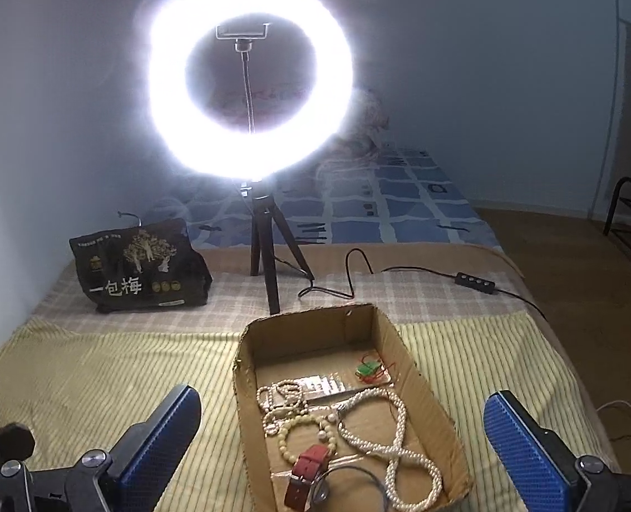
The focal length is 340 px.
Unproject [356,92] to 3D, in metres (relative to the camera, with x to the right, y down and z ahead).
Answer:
(0.133, -0.575, 1.095)

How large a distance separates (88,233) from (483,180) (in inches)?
70.95

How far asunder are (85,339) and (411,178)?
1.090 metres

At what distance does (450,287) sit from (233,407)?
0.393 metres

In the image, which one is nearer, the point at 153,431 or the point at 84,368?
the point at 153,431

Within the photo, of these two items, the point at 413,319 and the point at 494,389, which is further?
the point at 413,319

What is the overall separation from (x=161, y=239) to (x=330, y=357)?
1.022ft

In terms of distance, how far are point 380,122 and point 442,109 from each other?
0.626m

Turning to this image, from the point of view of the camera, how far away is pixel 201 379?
39.9cm

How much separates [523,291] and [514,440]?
0.553m

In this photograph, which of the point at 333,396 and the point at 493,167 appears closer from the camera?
the point at 333,396

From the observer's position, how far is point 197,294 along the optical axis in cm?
53.0

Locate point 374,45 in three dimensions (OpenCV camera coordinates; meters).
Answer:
(0.261, -1.017, 1.402)

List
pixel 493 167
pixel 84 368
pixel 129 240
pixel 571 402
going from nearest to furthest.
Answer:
pixel 571 402
pixel 84 368
pixel 129 240
pixel 493 167

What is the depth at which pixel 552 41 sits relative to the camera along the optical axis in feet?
3.963

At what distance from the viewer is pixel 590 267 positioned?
118.5 centimetres

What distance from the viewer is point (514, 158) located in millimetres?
1590

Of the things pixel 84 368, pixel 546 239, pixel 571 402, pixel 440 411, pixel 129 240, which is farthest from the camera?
pixel 546 239

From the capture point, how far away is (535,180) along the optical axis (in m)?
1.628

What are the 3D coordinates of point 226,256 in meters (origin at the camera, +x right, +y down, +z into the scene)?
(-0.181, -0.001, 0.682)

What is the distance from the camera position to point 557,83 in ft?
4.336

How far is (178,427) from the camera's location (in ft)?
0.294

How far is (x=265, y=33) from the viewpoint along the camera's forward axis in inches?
13.76
